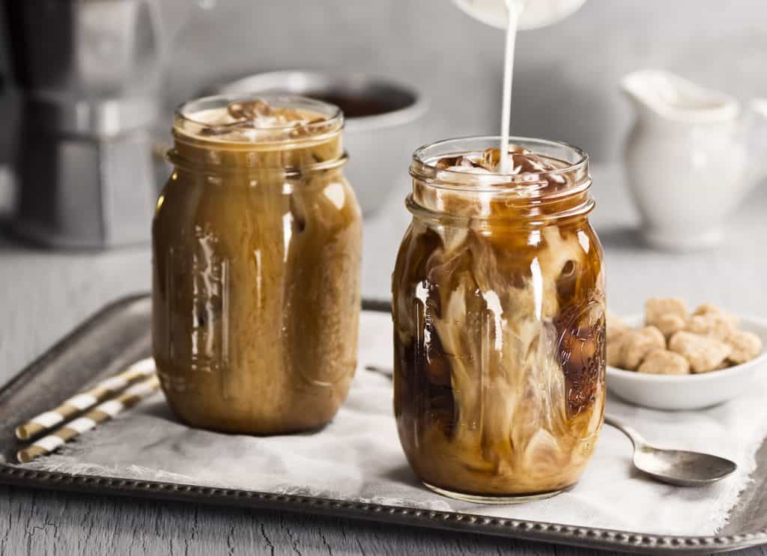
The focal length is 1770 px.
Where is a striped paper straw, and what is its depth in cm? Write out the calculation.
Location: (90, 419)
Endpoints: (18, 459), (159, 381)
Apparent size = sqrt((159 - 18)**2 + (459 - 381)**2) = 161 px
True size ~ 6.7 cm
Depth = focal length * true size / apparent size = 1770 * 6.7 / 161 = 73.7 cm
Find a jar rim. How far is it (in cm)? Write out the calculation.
Location: (482, 180)
Endpoints: (410, 166), (586, 160)
Apparent size = sqrt((586 - 410)**2 + (166 - 160)**2) = 176 px
True size ~ 6.5 cm
Depth = focal length * true size / apparent size = 1770 * 6.5 / 176 = 65.4 cm
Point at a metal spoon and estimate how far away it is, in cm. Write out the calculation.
Location: (657, 457)
Endpoints: (368, 365), (727, 476)
Apparent size = sqrt((727 - 368)**2 + (476 - 365)**2) = 376 px
True size ~ 14.5 cm
Depth = focal length * true size / apparent size = 1770 * 14.5 / 376 = 68.3 cm
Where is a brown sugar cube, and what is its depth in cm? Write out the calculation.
Location: (699, 351)
Endpoints: (669, 340), (724, 359)
Apparent size = sqrt((724 - 669)**2 + (359 - 340)**2) = 58 px
True size ~ 2.5 cm
Depth = focal length * true size / apparent size = 1770 * 2.5 / 58 = 76.3 cm
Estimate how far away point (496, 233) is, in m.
0.640
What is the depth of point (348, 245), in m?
0.719
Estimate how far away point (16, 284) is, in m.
0.993
